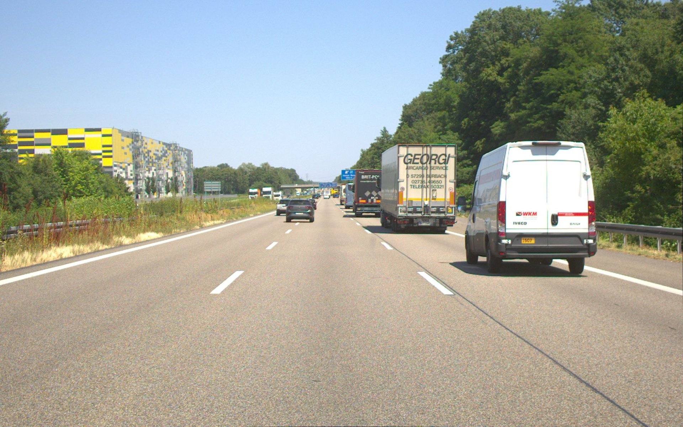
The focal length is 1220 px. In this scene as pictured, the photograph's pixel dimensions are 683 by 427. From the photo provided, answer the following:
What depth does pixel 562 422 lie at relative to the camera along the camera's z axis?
8.57m

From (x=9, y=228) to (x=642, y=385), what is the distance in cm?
2274

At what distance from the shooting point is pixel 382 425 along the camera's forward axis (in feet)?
27.7

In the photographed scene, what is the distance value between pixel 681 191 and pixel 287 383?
36168mm

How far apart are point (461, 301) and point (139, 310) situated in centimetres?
487

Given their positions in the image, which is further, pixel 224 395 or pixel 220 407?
pixel 224 395

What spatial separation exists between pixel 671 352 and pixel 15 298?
34.2 ft

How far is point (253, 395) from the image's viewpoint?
969cm

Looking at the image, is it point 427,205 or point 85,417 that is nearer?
point 85,417

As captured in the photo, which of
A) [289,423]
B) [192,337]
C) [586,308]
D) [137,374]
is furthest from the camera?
[586,308]

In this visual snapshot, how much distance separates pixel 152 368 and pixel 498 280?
1320cm

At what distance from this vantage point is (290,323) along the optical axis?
15.3m

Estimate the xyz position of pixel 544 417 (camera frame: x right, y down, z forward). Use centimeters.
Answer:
(146, 147, 868)

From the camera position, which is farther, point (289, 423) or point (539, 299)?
point (539, 299)

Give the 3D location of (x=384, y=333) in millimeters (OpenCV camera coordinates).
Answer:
(519, 1433, 14123)

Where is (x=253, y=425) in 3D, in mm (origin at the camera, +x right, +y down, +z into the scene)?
(-595, 1478, 8413)

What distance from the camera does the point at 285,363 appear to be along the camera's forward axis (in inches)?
456

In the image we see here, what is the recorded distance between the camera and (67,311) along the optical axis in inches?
657

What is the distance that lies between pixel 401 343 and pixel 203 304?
211 inches

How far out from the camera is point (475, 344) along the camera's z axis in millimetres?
13013

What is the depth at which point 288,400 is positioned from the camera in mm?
9409

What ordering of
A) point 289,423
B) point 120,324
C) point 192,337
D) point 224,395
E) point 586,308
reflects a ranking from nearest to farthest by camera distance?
point 289,423, point 224,395, point 192,337, point 120,324, point 586,308

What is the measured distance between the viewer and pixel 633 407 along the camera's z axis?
9191 millimetres
